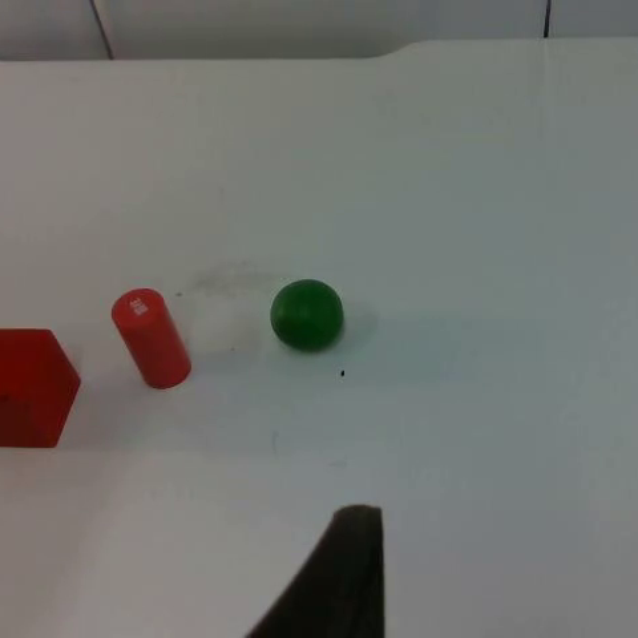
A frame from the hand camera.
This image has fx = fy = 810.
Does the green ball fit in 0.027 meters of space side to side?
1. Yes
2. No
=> 2.
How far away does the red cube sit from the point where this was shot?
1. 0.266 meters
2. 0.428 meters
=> 2.
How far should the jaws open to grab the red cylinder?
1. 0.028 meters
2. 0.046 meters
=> 1.
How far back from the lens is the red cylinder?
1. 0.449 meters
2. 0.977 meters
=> 1.
